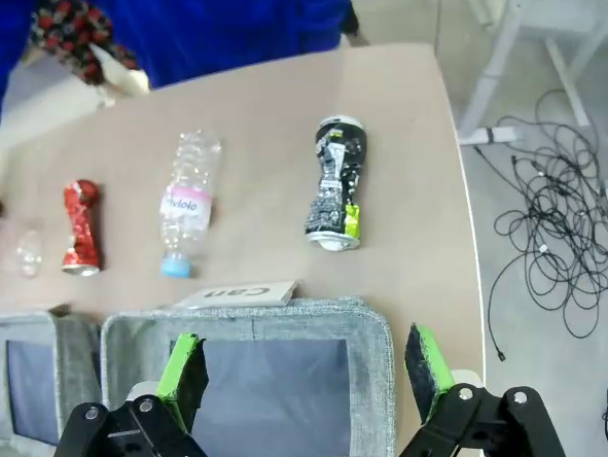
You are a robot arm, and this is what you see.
How far is the spot at (403, 184) from the spot at (289, 206)?
a) 0.226 m
b) 0.042 m
c) 0.129 m
d) 0.073 m
Answer:
c)
how about the spot at (289, 252), is it farther than 0.17 m from the camera
a) Yes
b) No
Answer:
a)
Range to the spot at (492, 425)?
a) 0.084 m
b) 0.179 m
Answer:
a)
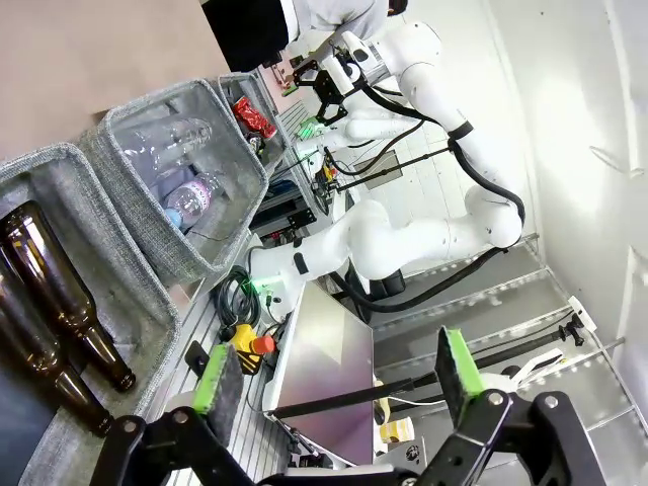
How far is the spot at (402, 350) from the spot at (37, 311)?
a) 3.612 m
b) 5.193 m
Answer:
a)
how about the spot at (342, 343), is it farther than 2 m from the camera
a) Yes
b) No
Answer:
b)
Range to the spot at (251, 416)?
a) 0.740 m
b) 1.057 m
Answer:
a)
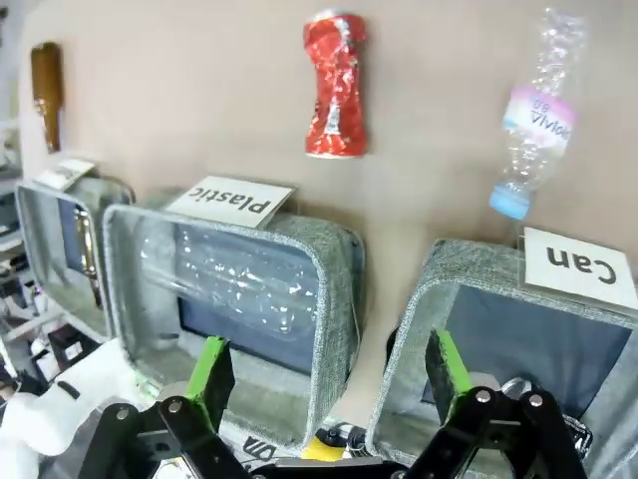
How far is the spot at (379, 300) from the spot at (45, 397)?
a) 0.711 m
b) 2.941 m
c) 1.446 m
d) 5.983 m
Answer:
a)
how about the spot at (379, 300), is it farther than 0.9 m from the camera
a) No
b) Yes
Answer:
a)
Range to the spot at (106, 46)?
a) 0.090 m
b) 0.397 m
c) 0.189 m
Answer:
b)
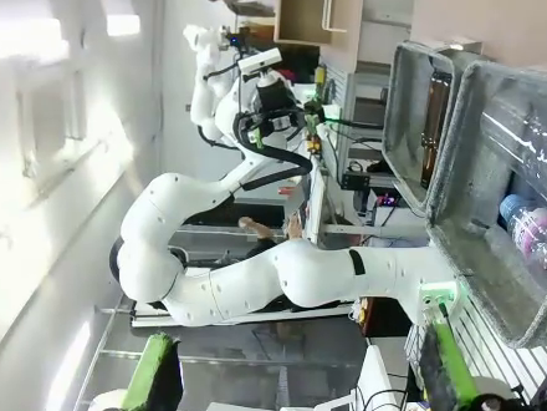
How far is the spot at (463, 150) from the spot at (165, 55)?
a) 20.296 m
b) 9.872 m
c) 4.802 m
d) 2.336 m
Answer:
c)
how about the spot at (353, 171), is it farther than 1.2 m from the camera
a) Yes
b) No
Answer:
a)
Range to the spot at (262, 331)?
a) 3.902 m
b) 1.985 m
Answer:
a)
